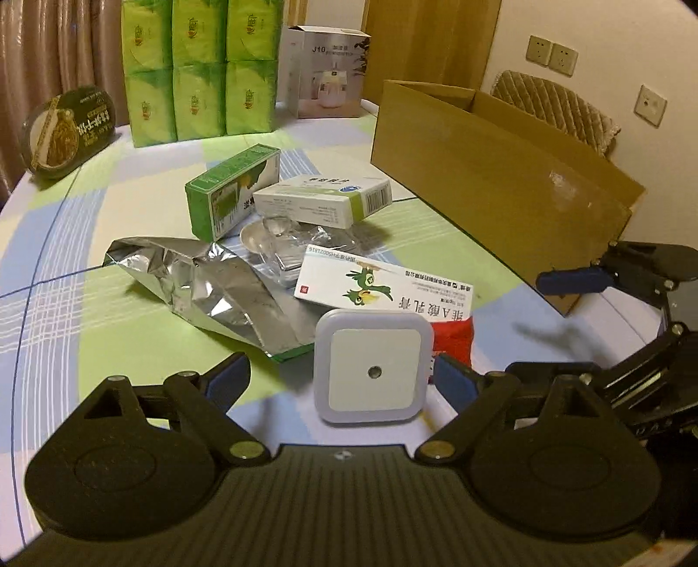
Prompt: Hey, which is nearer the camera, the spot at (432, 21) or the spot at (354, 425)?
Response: The spot at (354, 425)

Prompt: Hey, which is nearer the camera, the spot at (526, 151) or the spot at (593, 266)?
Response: The spot at (593, 266)

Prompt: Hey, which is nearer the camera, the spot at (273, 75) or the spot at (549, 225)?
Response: The spot at (549, 225)

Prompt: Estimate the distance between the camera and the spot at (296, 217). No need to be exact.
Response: 283 millimetres

